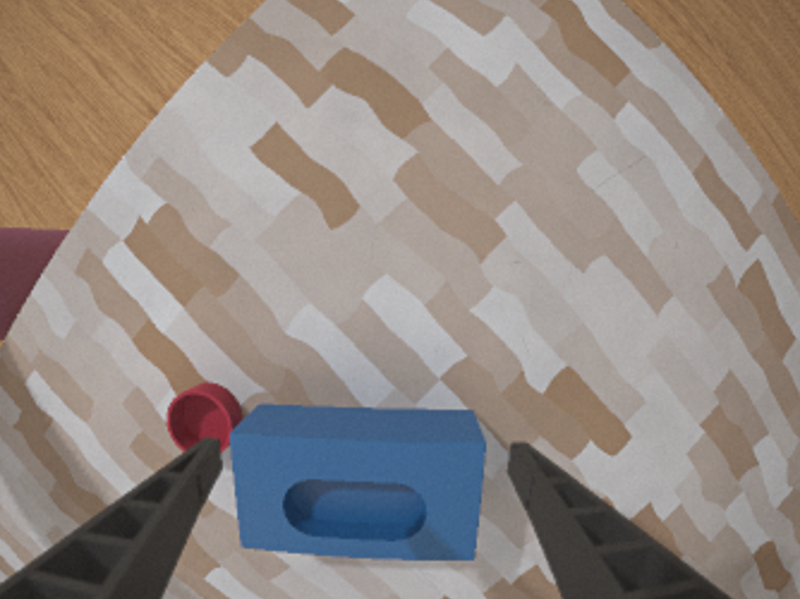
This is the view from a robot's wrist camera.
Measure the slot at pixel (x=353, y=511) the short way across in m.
0.030 m
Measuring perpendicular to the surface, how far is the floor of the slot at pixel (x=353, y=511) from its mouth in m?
0.016 m
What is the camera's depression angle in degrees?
85°
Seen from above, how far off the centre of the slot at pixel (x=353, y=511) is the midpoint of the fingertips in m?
0.056 m
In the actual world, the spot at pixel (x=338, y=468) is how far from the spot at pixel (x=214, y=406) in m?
0.087 m
